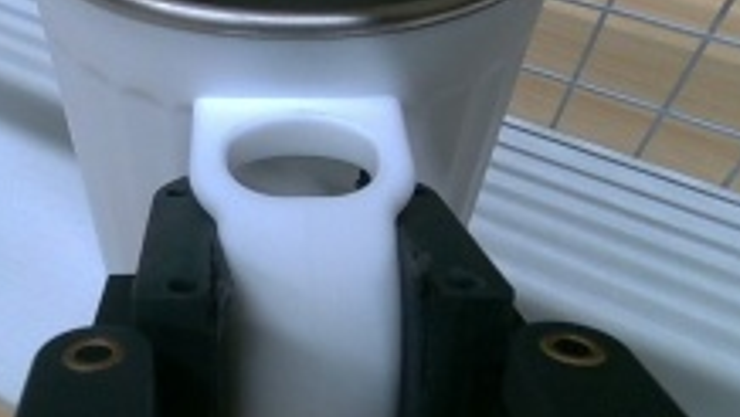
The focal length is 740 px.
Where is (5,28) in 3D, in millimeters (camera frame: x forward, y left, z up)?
(242, 129, 64)

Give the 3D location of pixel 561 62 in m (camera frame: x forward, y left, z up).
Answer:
(0.297, -0.071, 0.056)

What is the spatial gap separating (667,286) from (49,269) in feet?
0.533

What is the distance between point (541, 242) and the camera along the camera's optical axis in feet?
0.707

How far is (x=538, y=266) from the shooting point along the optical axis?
0.687 feet

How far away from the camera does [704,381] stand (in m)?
0.193

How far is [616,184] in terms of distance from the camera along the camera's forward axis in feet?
0.774

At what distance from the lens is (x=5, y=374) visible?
0.162m

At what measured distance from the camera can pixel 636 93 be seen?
0.950 feet

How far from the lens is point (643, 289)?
210 mm

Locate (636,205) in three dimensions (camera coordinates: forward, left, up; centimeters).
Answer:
(23.1, -7.5, 0.1)

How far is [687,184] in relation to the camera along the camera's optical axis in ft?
0.789

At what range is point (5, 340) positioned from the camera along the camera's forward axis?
0.550ft
